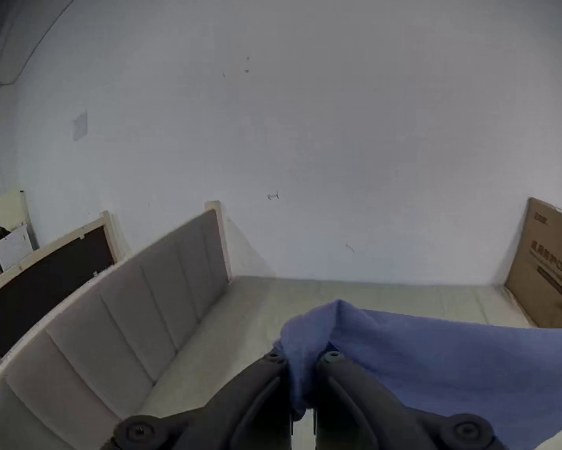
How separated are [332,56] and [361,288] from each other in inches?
38.37

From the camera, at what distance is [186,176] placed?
100.1 centimetres

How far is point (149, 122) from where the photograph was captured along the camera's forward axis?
95.8 cm

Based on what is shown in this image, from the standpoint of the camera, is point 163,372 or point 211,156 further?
point 211,156

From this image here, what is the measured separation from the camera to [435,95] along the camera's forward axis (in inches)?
25.33

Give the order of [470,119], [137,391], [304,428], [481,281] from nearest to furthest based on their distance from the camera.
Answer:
[304,428] → [137,391] → [470,119] → [481,281]

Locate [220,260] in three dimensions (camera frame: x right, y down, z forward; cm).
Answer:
(-27.6, 15.6, 98.4)

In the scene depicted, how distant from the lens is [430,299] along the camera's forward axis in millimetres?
772

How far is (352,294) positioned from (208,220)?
2.241 ft

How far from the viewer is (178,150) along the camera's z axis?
3.183ft

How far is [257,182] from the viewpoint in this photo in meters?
0.934

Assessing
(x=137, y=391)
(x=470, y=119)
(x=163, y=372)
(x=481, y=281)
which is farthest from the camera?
(x=481, y=281)

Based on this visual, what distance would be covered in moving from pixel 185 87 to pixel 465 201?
133.8cm

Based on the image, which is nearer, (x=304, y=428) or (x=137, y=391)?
(x=304, y=428)

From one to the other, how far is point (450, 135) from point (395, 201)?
369mm

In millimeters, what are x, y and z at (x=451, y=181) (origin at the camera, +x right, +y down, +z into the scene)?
(688, -200, 734)

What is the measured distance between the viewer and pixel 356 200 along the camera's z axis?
861 mm

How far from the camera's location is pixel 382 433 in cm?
3.7

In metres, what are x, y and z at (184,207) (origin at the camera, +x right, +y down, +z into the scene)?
(-0.479, -0.093, 1.056)

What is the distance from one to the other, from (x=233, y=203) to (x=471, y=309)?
3.769 feet

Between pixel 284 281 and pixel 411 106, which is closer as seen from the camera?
pixel 411 106

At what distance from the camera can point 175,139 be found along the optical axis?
0.957 meters

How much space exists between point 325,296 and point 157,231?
0.958 metres
